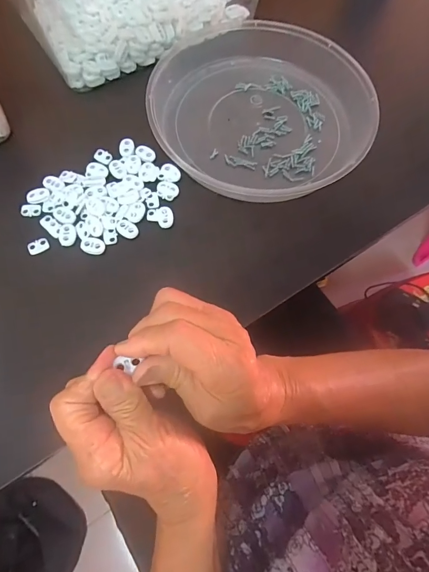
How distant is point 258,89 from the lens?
1.398 feet

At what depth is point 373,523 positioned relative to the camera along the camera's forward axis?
0.750 ft

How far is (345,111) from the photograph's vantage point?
1.355 ft

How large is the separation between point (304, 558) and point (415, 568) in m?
0.073

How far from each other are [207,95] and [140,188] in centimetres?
14.9

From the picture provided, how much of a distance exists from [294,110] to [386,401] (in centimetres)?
32.5

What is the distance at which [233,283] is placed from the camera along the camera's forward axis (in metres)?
0.347

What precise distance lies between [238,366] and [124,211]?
8.57 inches

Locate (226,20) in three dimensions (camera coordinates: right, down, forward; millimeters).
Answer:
(16, -336, 457)

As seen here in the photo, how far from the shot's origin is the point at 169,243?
35.5cm

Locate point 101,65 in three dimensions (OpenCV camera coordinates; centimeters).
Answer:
(-12.7, -24.6, 40.3)

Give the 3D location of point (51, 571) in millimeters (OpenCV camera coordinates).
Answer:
(-378, 660, 835)

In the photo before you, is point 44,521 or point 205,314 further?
point 44,521

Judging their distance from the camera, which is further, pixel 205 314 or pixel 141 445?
pixel 205 314

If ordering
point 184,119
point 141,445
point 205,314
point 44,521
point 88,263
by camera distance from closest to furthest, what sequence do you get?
point 141,445 → point 205,314 → point 88,263 → point 184,119 → point 44,521

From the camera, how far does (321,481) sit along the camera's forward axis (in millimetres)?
291

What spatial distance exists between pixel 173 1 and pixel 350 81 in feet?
0.742

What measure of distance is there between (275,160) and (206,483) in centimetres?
31.4

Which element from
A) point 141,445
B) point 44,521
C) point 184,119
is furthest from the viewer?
point 44,521

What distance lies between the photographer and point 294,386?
0.850 ft

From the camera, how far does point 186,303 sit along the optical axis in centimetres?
23.3

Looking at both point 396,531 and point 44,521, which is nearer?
point 396,531

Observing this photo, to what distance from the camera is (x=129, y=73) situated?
42.5 centimetres
